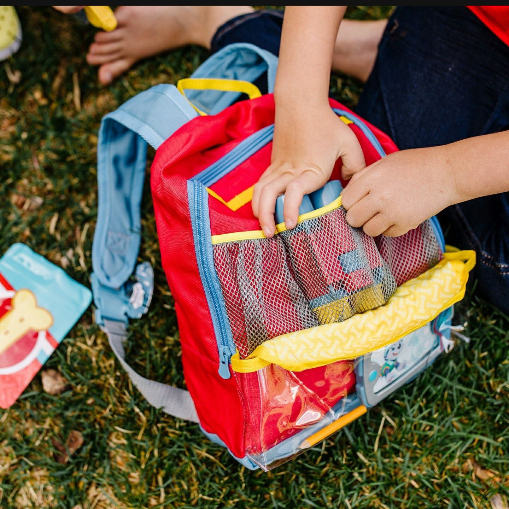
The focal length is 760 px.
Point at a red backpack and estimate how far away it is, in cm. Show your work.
Location: (267, 292)
Edge pixels: (101, 136), (388, 393)
Size in the image = √((388 − 101)² + (393 − 136)²) = 385 px
Real size ≈ 31.5 cm
Distance = focal length × real size / size in the image = 760 × 31.5 / 385 = 62.2 cm
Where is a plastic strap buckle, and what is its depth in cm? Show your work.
Location: (124, 296)
Edge pixels: (95, 313), (153, 279)
Size in the image = √((153 − 95)² + (313 − 279)²) = 67 px
Real size ≈ 6.6 cm
Distance = focal length × real size / size in the image = 760 × 6.6 / 67 = 74.9 cm
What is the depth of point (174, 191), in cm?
60.9
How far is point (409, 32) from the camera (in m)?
0.719
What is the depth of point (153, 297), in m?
0.763
